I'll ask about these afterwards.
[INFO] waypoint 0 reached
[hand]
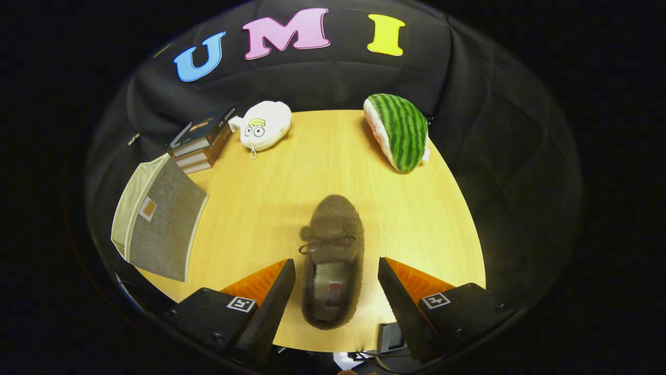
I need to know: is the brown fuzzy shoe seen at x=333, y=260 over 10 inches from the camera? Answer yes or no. No.
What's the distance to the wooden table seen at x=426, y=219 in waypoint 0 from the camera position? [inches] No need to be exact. Somewhere near 12 inches.
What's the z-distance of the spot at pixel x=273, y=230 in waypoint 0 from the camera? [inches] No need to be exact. It's 12 inches away.
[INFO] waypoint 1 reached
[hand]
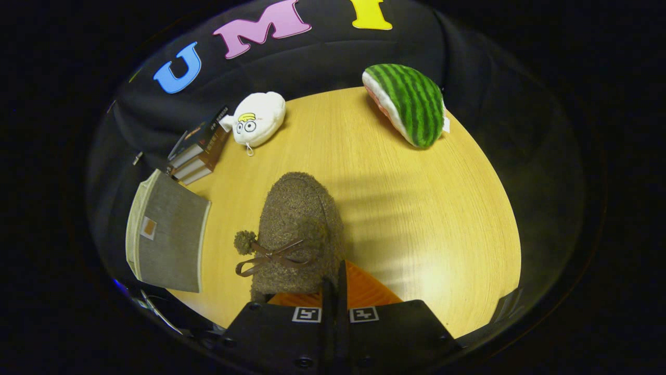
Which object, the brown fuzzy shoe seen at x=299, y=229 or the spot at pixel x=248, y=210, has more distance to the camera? It's the spot at pixel x=248, y=210.
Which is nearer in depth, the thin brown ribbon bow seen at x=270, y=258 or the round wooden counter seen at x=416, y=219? The thin brown ribbon bow is closer to the camera.
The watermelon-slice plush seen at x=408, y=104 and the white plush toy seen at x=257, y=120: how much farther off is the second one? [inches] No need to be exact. 4 inches behind.
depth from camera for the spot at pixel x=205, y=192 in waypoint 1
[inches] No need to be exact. The camera is 15 inches from the spot at pixel x=205, y=192 in waypoint 1.
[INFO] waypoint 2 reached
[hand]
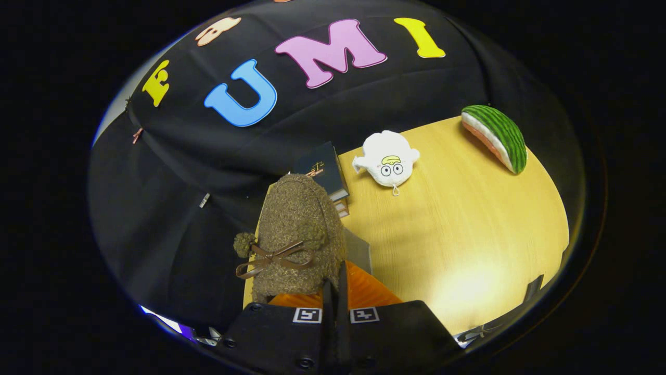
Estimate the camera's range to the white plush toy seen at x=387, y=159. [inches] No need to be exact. 17 inches or so.
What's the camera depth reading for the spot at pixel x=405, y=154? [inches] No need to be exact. Approximately 17 inches.
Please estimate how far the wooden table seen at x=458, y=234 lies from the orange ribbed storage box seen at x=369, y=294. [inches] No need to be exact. 14 inches
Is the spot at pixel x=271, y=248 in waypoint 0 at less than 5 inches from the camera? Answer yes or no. No.
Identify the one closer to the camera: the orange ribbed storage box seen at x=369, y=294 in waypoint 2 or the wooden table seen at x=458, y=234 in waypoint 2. I'd say the orange ribbed storage box.
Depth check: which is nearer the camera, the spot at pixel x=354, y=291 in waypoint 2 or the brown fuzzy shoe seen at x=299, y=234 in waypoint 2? Looks like the spot at pixel x=354, y=291 in waypoint 2.
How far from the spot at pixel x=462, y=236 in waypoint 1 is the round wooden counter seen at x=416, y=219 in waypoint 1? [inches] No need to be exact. My estimate is 3 inches.
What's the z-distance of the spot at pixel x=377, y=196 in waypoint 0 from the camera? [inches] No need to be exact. I'd estimate 13 inches.
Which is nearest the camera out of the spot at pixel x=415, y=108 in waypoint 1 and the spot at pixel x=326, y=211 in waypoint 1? The spot at pixel x=326, y=211 in waypoint 1 is closer to the camera.
